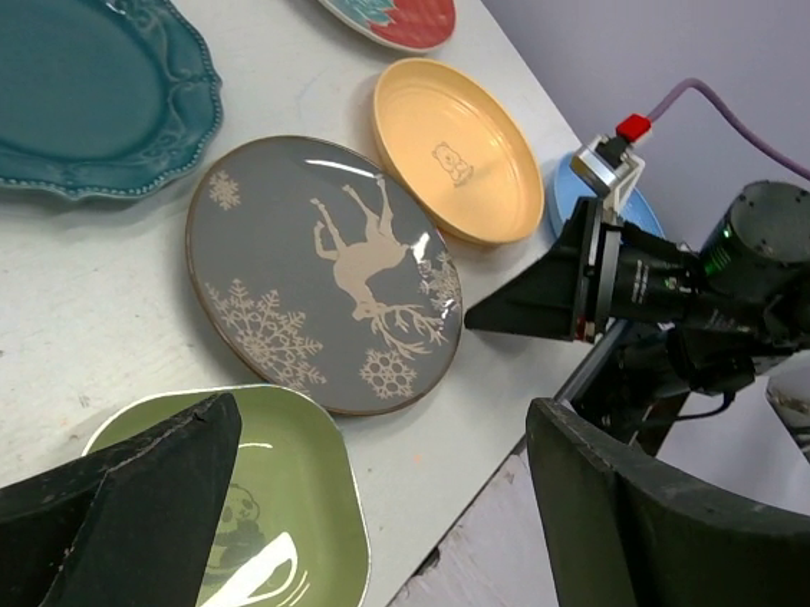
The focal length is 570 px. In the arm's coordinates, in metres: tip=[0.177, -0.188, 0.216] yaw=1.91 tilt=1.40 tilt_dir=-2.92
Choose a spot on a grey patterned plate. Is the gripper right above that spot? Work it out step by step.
Grey patterned plate: pixel (322, 271)
Where the gripper would land: (174, 523)
Offset right in the image ≈ 0.066 m
Offset up in the image ≈ 0.181 m
Image right, in the arm's axes = (cos(yaw), sin(yaw)) = (cos(1.91), sin(1.91)) = (-0.333, 0.943)
Image up, in the arm's axes = (-sin(yaw), cos(yaw)) = (-0.943, -0.333)
Move = offset right × image right + offset up × image up = 0.066 × (-0.333, 0.943) + 0.181 × (-0.943, -0.333) = (-0.193, 0.002) m
New position = tip + move = (0.177, -0.188) + (-0.193, 0.002) = (-0.016, -0.186) m
Distance to move = √((-0.193)² + 0.002²) = 0.193 m
Lined up (within 0.02 m)? 0.193 ≥ 0.02, so no
